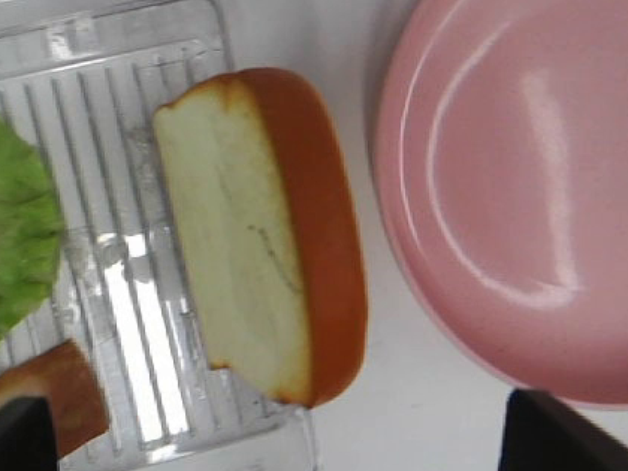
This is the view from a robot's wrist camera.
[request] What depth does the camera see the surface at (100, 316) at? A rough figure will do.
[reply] Around 0.31 metres.
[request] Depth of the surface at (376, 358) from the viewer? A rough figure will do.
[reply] Around 0.33 metres.
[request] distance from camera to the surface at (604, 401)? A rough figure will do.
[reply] Around 0.31 metres.
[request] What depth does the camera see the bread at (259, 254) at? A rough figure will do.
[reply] Around 0.21 metres.
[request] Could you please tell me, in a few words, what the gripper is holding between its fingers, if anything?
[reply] Nothing
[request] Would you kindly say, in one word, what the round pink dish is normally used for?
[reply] Serving
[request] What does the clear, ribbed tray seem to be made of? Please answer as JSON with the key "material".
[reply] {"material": "plastic"}
